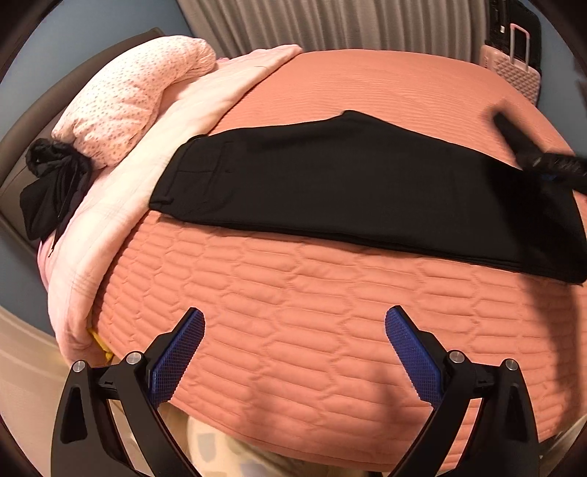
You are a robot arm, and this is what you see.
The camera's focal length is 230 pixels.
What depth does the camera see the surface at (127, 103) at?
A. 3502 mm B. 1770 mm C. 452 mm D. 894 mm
C. 452 mm
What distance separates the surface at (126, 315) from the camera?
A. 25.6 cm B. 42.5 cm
A. 25.6 cm
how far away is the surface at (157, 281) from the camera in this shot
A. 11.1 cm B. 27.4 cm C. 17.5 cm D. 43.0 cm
B. 27.4 cm
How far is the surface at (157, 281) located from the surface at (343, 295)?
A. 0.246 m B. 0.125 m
A. 0.246 m
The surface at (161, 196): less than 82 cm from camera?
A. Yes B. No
A. Yes
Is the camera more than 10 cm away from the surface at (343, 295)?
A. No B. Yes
B. Yes
